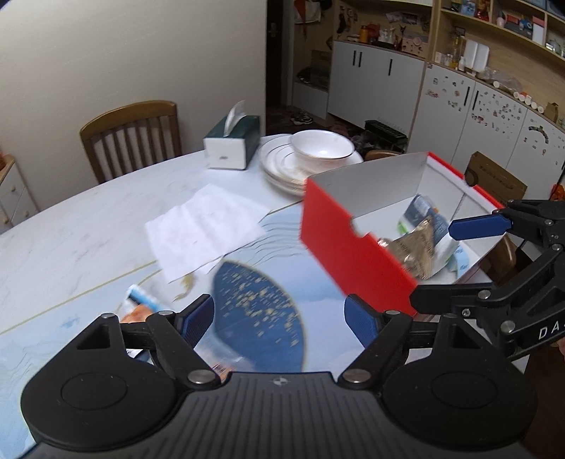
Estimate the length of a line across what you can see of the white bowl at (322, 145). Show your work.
Actual size ≈ 11.7 cm
Opposite edges: (290, 142), (354, 148)
Size in pixels = √((354 - 290)² + (148 - 142)²) = 64 px
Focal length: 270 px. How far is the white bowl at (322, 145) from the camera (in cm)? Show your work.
Depth = focal length × actual size / size in pixels = 270 × 11.7 / 64 = 49.4 cm
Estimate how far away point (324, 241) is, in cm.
33.9
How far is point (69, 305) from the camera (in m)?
0.293
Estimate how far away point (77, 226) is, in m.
0.412
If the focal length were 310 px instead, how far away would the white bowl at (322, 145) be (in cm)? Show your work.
Depth = focal length × actual size / size in pixels = 310 × 11.7 / 64 = 56.7 cm
